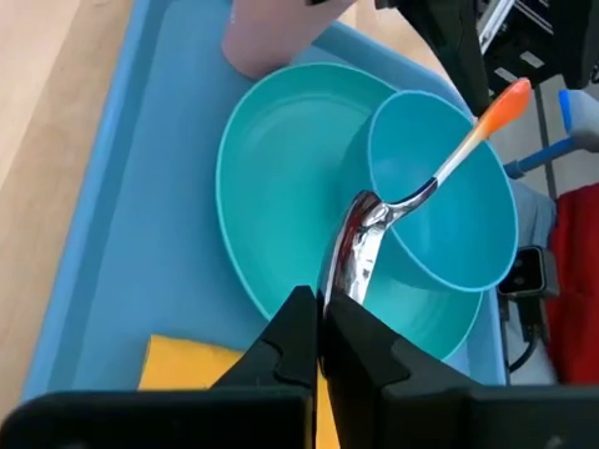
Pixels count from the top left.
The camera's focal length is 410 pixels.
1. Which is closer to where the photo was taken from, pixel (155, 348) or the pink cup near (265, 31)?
Pixel (155, 348)
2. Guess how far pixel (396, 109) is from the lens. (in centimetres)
Approximately 29.7 centimetres
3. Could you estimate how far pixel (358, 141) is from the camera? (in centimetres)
Approximately 27.2 centimetres
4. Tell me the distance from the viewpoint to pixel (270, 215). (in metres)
Approximately 0.290 metres
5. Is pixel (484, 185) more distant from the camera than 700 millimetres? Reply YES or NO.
NO
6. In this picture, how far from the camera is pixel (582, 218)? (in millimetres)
Approximately 748 millimetres
